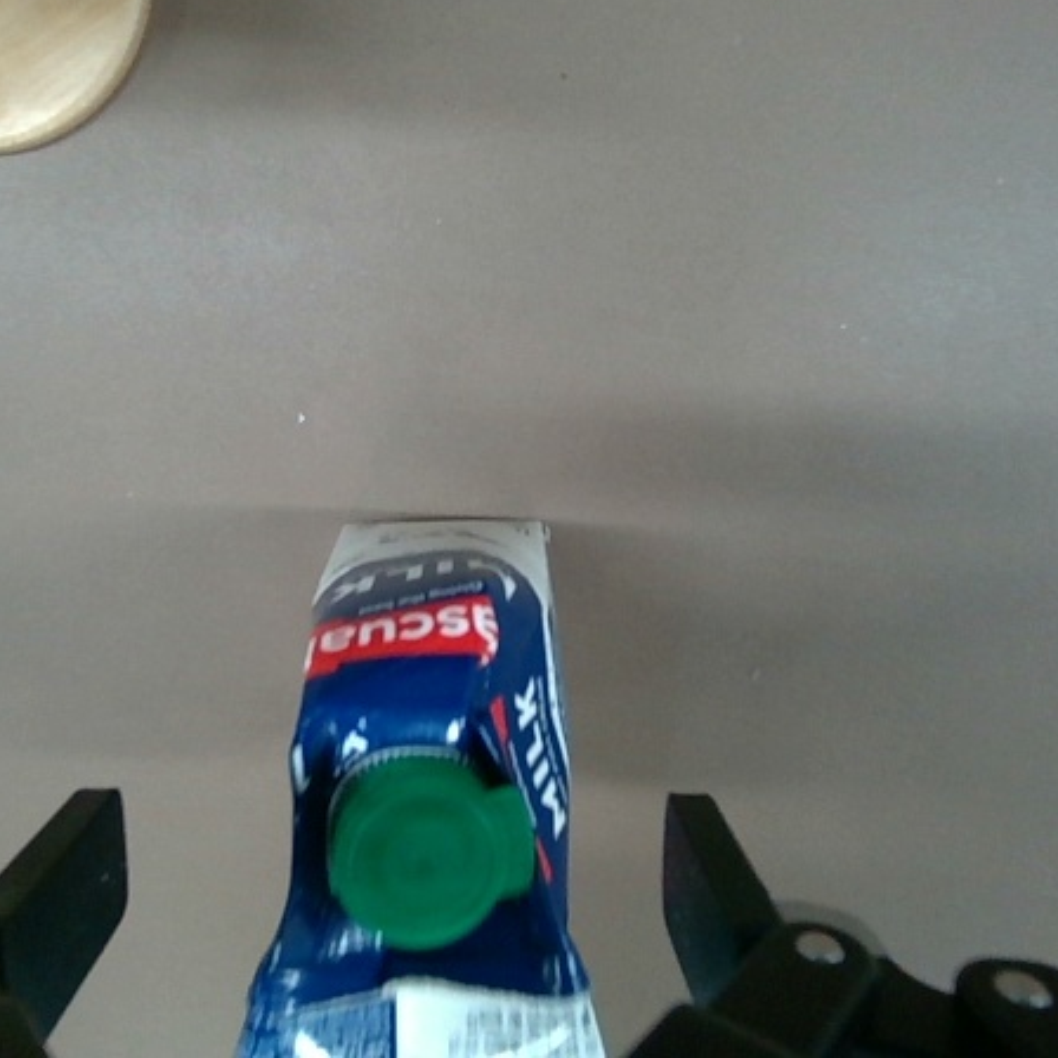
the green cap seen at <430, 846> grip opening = 4cm.
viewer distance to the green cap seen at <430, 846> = 16cm.
